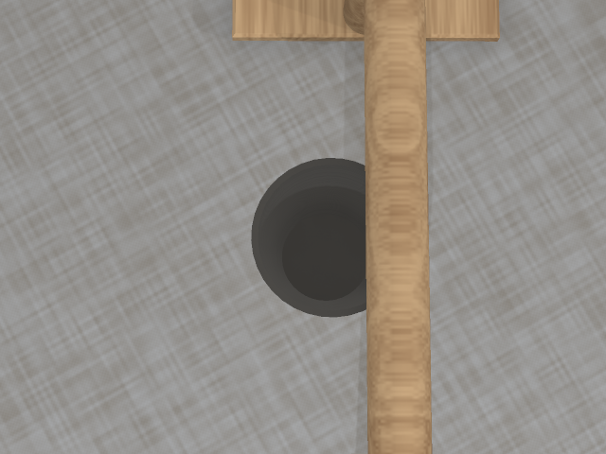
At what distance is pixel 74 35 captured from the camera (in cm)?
79.6

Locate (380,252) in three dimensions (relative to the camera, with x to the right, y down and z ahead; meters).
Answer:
(0.033, 0.011, 0.568)

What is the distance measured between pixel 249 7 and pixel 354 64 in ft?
0.236

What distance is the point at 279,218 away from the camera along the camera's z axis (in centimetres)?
63.4

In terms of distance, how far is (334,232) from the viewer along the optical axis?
0.673 m

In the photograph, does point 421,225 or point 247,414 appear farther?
point 247,414

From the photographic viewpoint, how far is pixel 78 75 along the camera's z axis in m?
0.793

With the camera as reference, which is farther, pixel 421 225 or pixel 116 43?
pixel 116 43

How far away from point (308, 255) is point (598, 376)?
0.213 m

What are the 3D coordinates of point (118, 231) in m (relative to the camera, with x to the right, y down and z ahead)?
(-0.109, 0.003, 0.781)

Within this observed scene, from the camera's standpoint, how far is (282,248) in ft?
2.198

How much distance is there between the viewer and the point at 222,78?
0.794 m

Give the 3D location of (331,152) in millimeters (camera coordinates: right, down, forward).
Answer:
(17, -44, 789)

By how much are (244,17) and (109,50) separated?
0.277 ft

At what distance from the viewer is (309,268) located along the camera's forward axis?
2.198 ft

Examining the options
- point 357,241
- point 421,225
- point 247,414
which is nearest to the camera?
point 421,225

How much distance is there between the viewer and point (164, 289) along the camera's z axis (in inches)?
30.58

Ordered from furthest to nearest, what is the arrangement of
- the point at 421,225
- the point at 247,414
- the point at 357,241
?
1. the point at 247,414
2. the point at 357,241
3. the point at 421,225

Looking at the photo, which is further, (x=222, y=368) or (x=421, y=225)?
(x=222, y=368)

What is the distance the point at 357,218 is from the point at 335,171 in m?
0.061

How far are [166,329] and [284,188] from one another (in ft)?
0.659

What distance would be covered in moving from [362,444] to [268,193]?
0.230 m

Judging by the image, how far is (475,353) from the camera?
2.543 ft
